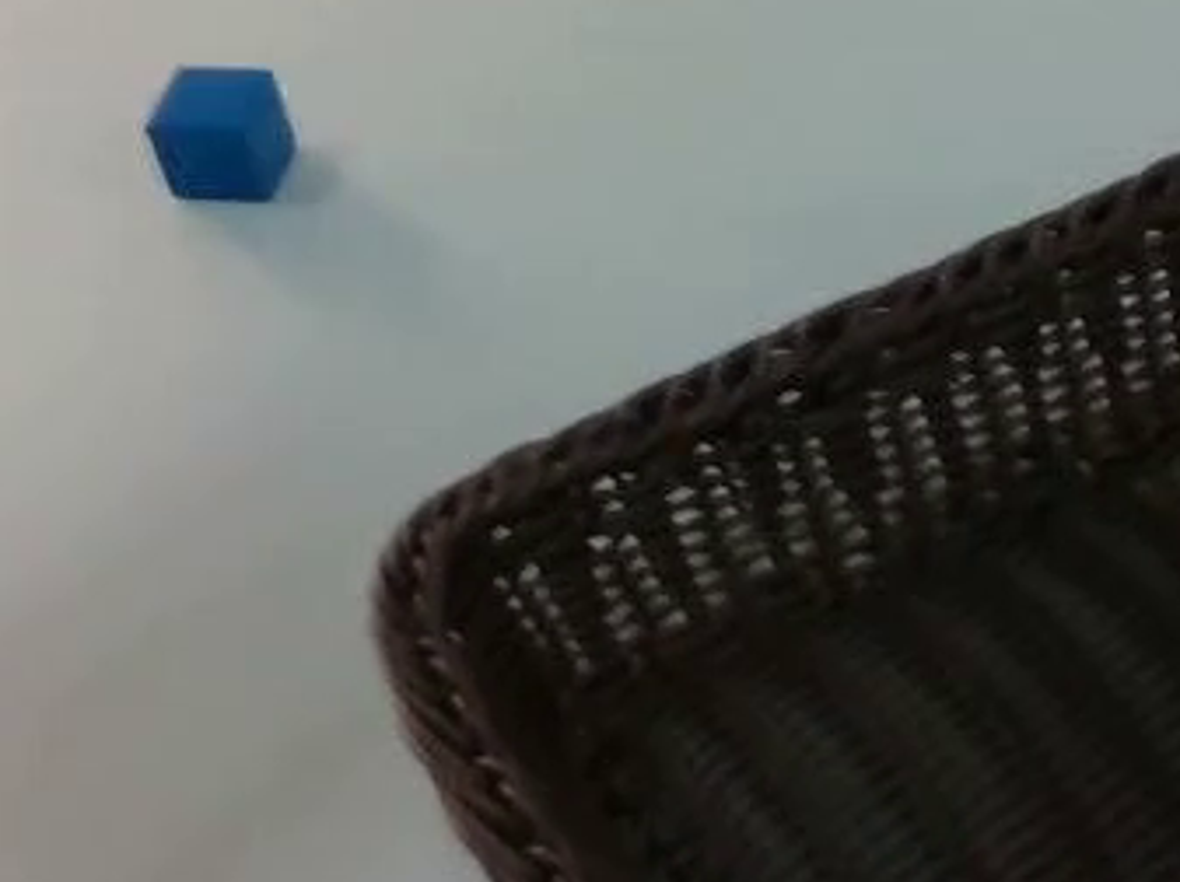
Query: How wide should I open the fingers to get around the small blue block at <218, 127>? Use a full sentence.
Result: For the small blue block at <218, 127>, the width is 4.0 cm.
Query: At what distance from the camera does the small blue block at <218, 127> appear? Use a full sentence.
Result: From where the picture was taken, the small blue block at <218, 127> is about 61.5 cm away.
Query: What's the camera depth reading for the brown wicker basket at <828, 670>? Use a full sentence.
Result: The estimated depth of the brown wicker basket at <828, 670> from the camera is 49.0 cm.
